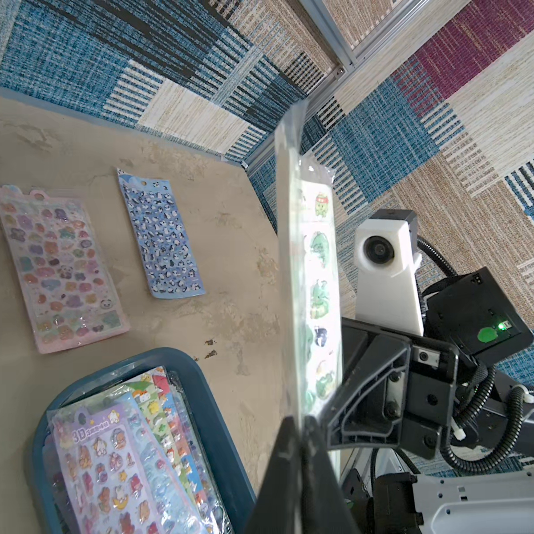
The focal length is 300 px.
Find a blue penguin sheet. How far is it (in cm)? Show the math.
Location: (174, 279)
Endpoints: (144, 178), (179, 297)
Apparent size = sqrt((179 - 144)^2 + (297 - 178)^2) = 124 px
Real size ≈ 21.1 cm
Distance = focal length * real size / apparent size = 300 * 21.1 / 124 = 51.0 cm
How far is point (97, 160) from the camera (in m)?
0.468
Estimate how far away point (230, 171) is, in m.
0.772
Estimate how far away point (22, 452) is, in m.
0.257
